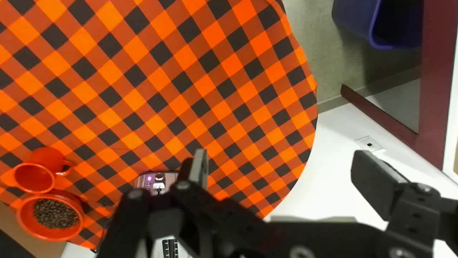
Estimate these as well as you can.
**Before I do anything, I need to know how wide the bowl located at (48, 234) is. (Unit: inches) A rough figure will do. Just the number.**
7

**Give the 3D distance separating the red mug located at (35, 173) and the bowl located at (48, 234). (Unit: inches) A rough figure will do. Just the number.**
8

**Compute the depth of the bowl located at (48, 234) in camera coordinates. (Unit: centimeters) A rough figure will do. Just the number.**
73

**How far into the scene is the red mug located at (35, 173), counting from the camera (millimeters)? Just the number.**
667

